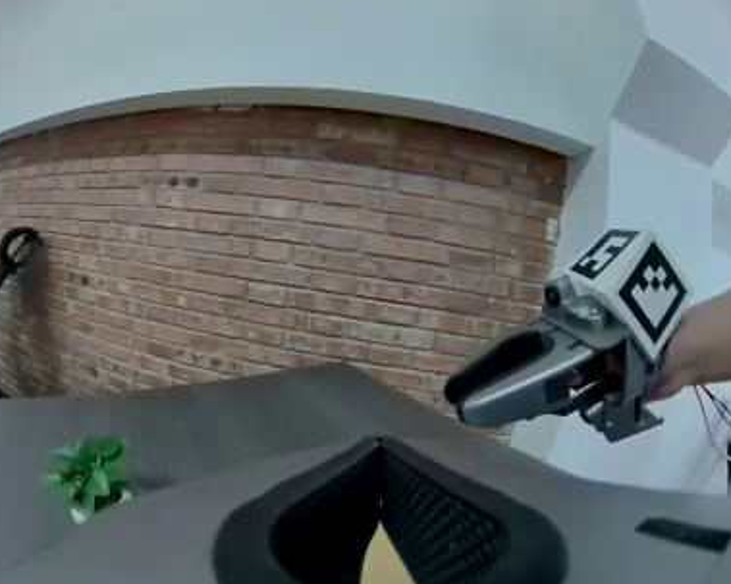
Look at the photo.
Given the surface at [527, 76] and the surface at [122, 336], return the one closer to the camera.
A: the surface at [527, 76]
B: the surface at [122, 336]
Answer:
A
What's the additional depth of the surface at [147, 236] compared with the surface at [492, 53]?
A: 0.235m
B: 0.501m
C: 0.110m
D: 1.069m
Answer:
A
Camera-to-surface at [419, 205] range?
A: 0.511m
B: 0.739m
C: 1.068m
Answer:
B
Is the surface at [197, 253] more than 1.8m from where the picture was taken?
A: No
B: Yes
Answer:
A
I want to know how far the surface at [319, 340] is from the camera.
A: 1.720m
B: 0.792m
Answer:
B
